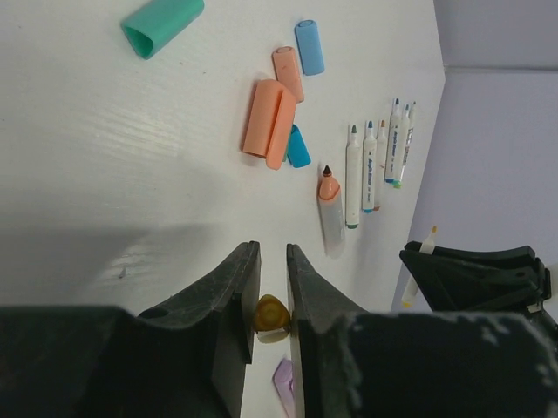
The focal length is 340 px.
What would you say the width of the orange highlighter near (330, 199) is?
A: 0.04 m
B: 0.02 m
B

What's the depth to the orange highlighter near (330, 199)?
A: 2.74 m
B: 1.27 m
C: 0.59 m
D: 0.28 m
D

